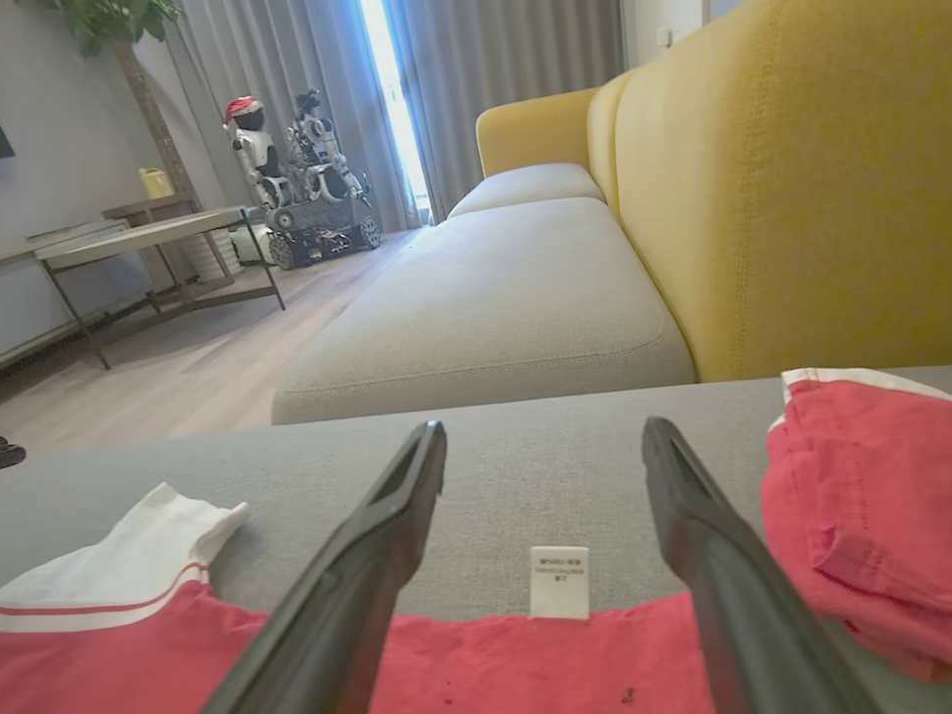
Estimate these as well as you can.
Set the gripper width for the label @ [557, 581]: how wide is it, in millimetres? 28 mm
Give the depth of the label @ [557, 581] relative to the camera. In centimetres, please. 23.0 cm
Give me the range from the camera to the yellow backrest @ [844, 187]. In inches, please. 16.8 in
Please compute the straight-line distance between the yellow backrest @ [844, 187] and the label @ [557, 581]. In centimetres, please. 42.7 cm
